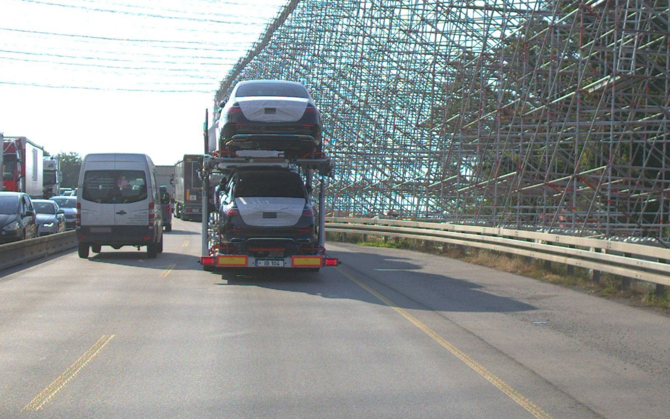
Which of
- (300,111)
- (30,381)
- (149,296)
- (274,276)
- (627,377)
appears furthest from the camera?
(274,276)

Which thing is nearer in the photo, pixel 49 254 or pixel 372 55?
pixel 49 254

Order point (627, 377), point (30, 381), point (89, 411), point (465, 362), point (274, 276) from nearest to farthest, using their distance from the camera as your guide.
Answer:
point (89, 411) → point (30, 381) → point (627, 377) → point (465, 362) → point (274, 276)

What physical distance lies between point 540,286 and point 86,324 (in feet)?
38.2

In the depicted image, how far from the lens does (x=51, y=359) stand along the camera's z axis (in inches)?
556

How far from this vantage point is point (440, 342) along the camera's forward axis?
54.4 feet

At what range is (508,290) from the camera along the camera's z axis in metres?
26.1

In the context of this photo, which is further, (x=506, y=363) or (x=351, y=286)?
(x=351, y=286)

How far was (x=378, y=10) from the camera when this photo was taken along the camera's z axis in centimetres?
7116

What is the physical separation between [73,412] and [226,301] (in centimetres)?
1186

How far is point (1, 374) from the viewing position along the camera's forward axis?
1279 centimetres

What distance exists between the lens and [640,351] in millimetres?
15893

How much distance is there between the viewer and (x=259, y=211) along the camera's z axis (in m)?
26.5

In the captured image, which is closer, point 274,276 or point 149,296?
point 149,296

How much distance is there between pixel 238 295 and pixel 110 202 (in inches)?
486

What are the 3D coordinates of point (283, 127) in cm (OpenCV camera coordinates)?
(-92, -146, 2642)

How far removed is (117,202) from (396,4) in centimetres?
3293

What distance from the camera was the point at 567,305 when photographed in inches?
887

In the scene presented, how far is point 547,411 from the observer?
11.2 m

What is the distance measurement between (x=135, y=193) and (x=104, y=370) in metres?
22.5

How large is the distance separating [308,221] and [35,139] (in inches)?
1526

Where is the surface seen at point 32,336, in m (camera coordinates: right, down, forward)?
(-3.38, 1.40, 16.35)

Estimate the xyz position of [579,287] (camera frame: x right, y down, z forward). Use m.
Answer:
(4.49, 1.43, 27.13)
